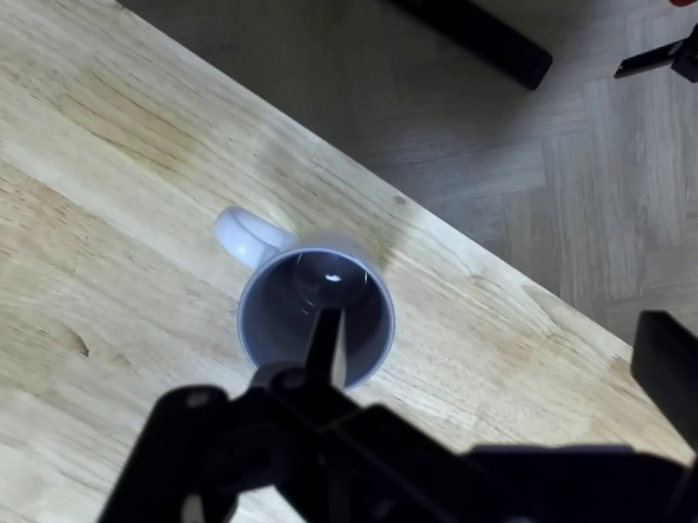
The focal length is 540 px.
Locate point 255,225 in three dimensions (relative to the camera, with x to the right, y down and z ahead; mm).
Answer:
(-54, -21, 323)

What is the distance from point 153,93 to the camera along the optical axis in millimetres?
394

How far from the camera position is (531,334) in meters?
0.42

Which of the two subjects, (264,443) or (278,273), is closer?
(264,443)

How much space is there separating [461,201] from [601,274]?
0.34m

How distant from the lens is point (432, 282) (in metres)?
0.41

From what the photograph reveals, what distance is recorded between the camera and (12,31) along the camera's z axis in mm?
390

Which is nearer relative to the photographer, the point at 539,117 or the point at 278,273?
the point at 278,273

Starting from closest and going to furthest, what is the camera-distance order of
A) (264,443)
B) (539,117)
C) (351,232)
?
(264,443) → (351,232) → (539,117)

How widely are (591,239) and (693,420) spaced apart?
3.441ft

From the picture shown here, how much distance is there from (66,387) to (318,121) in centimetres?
74.0

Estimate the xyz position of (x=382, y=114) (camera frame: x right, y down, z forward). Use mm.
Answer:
(67, -286, 1051)

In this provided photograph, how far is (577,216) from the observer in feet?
3.52

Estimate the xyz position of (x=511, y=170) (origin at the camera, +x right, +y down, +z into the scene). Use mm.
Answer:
(325, -182, 1061)

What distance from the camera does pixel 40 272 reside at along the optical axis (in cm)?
42.4

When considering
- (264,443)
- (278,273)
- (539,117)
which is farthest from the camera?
(539,117)

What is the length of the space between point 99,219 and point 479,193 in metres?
0.80

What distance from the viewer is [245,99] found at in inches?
15.48

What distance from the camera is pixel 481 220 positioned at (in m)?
1.09

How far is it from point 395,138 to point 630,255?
0.55 metres

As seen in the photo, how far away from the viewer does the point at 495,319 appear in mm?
420

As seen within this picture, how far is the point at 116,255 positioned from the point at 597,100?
0.95m

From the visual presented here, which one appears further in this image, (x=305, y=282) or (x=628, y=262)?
(x=628, y=262)
